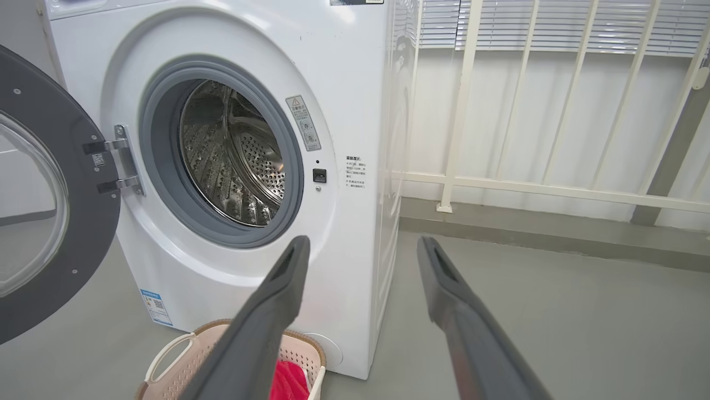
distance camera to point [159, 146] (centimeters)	52.4
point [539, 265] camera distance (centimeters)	105.7
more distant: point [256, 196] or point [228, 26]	point [256, 196]
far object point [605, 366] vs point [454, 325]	point [605, 366]
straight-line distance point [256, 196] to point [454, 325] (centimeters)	85.7
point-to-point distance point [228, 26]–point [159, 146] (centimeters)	28.2
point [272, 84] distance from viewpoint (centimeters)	39.7
